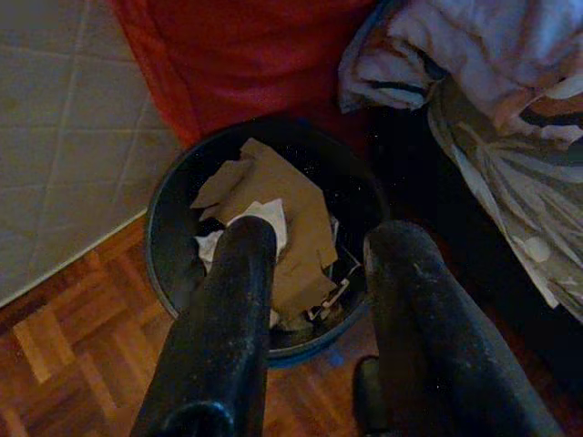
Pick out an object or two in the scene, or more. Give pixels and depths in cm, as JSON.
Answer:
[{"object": "bin", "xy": [168, 228], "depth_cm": 47.7}]

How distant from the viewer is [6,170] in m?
0.486

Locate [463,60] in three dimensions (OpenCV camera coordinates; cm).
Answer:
(17.7, -16.1, 37.5)

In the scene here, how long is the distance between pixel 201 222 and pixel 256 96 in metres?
0.221

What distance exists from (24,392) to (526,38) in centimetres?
91.6

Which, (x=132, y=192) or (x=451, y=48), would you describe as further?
(x=132, y=192)

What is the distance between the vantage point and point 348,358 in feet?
2.179

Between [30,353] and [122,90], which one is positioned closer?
[122,90]

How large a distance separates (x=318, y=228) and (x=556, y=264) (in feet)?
0.966

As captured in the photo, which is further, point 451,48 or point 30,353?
point 30,353

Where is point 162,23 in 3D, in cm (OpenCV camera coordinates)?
(-10.3, -15.3, 28.9)

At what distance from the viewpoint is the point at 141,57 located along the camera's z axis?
0.343 m

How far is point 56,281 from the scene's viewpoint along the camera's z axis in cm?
72.6

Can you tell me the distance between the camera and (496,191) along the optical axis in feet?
1.492

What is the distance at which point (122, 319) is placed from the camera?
70.3 centimetres

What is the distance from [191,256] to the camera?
21.67 inches

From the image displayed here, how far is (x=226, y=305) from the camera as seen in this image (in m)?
0.066

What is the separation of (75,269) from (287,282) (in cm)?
48.3
